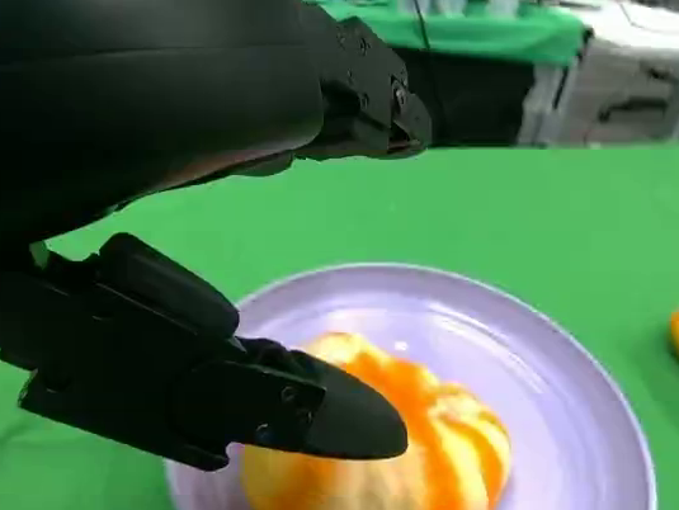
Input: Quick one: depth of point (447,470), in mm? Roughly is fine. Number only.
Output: 164
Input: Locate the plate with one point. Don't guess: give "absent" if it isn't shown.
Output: (580,438)
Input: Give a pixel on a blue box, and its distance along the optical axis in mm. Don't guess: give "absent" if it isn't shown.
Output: absent
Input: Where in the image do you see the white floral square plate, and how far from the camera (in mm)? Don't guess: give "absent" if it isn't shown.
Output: absent
